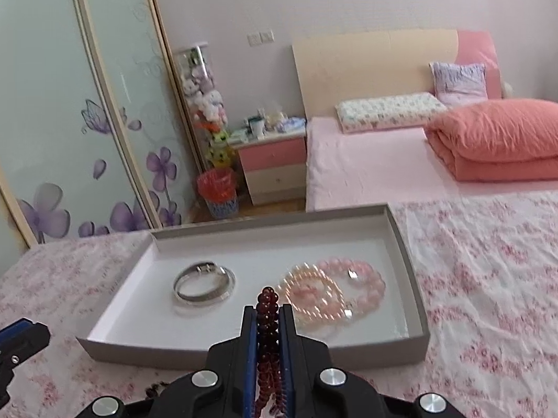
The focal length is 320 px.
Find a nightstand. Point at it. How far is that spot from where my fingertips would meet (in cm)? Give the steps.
Where the fingertips would meet: pixel (270, 323), depth ~ 12.9 cm
Nightstand: pixel (272, 160), depth ~ 203.5 cm
Forward = object depth - fingertip depth = 203.5 - 12.9 = 190.6 cm
Right of the fingertips ~ 3.0 cm
Down from the fingertips ~ -51.1 cm
Straight-line distance = sqrt(forward**2 + right**2 + down**2) = sqrt(190.6**2 + 3.0**2 + (-51.1)**2) = 197.4 cm
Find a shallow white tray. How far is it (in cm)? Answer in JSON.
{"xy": [144, 327], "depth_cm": 32.3}
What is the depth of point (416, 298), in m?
0.25
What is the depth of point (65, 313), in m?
0.37
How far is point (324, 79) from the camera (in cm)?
196.2
